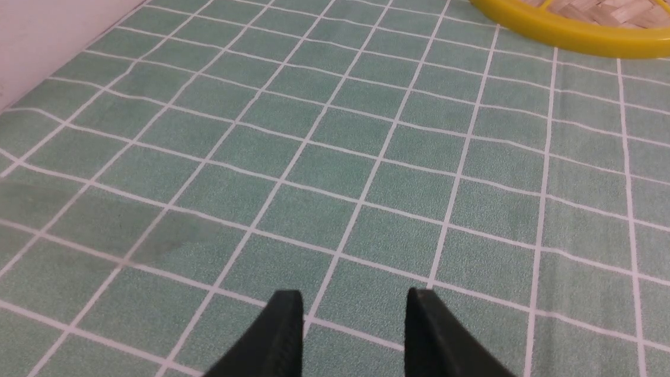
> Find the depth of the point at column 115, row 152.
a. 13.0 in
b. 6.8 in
a. 13.0 in
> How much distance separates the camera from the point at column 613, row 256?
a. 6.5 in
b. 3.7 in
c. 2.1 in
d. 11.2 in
d. 11.2 in
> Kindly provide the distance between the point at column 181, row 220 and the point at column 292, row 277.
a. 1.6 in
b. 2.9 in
b. 2.9 in
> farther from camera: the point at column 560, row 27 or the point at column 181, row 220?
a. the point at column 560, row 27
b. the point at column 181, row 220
a. the point at column 560, row 27
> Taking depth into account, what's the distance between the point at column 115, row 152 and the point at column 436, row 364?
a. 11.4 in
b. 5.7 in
a. 11.4 in
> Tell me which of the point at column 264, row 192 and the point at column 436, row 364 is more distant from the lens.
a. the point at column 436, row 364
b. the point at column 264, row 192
b. the point at column 264, row 192
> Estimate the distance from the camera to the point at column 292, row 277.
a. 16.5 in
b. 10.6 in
b. 10.6 in
